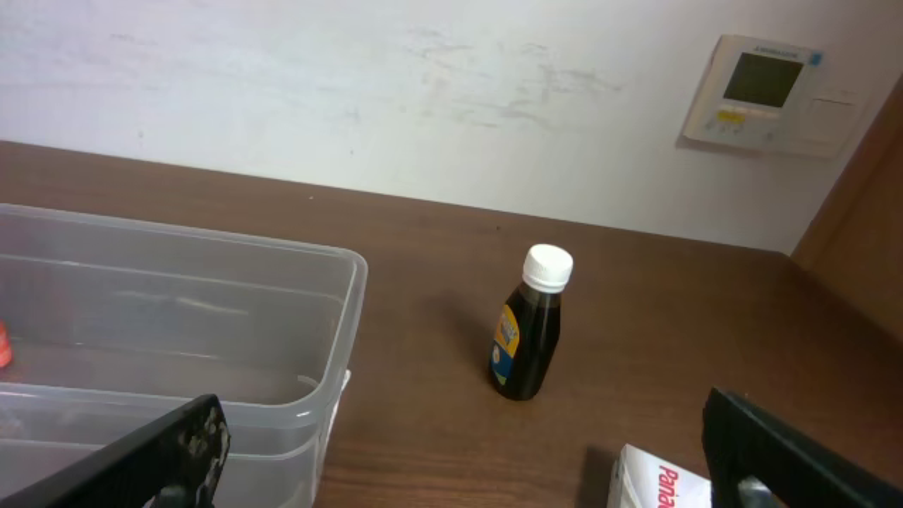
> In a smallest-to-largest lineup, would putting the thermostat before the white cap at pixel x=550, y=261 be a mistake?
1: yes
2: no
1
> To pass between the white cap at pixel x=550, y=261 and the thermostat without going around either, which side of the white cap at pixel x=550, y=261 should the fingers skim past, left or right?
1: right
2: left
1
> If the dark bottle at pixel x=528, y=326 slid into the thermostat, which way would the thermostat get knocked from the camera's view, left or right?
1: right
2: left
1
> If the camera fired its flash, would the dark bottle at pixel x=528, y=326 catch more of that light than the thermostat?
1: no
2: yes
2
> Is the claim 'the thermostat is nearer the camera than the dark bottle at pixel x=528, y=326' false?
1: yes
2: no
1
